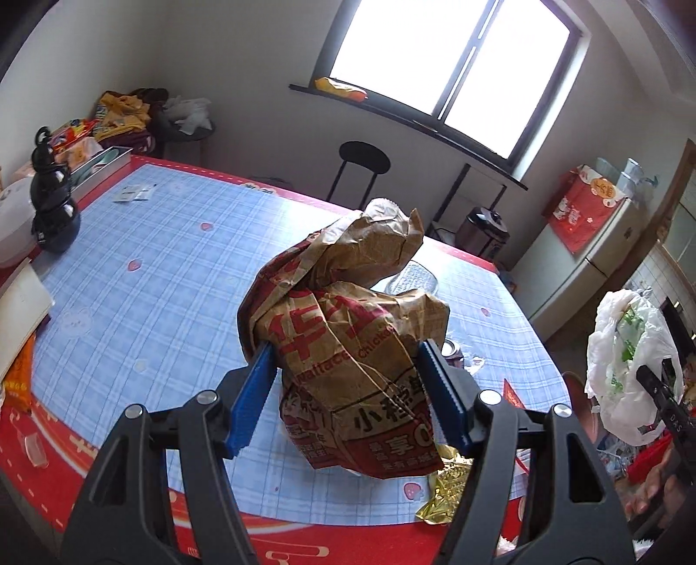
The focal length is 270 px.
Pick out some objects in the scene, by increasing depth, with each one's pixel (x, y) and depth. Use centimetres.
- gold foil wrapper: [446, 485]; 24.5 cm
- black chair: [367, 156]; 112.1 cm
- metal trash can: [483, 233]; 127.0 cm

